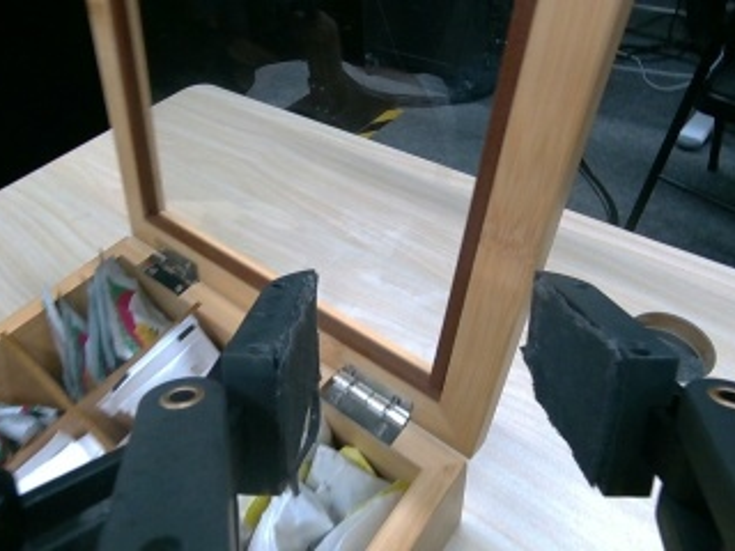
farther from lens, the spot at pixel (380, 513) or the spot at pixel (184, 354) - The spot at pixel (184, 354)
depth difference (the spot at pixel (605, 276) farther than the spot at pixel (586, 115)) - 0.214 metres
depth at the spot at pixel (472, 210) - 0.146 metres
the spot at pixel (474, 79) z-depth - 0.133 metres
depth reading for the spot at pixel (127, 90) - 0.240 metres
